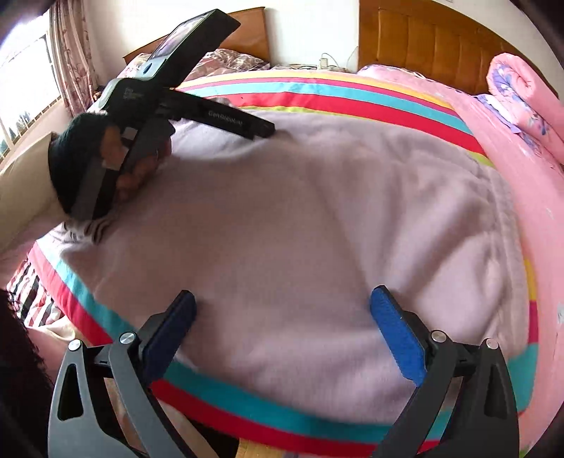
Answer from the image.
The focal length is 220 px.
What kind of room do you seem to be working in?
A bedroom
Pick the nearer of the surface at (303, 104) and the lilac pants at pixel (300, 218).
lilac pants at pixel (300, 218)
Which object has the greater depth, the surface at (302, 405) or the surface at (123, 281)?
surface at (123, 281)
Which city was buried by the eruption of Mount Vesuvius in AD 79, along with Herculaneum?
Pompeii was buried by that eruption.
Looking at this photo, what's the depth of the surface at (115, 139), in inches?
5.2
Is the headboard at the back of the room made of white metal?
No, the headboard is brown and looks wooden.
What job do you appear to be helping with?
Folding or arranging a cloth item
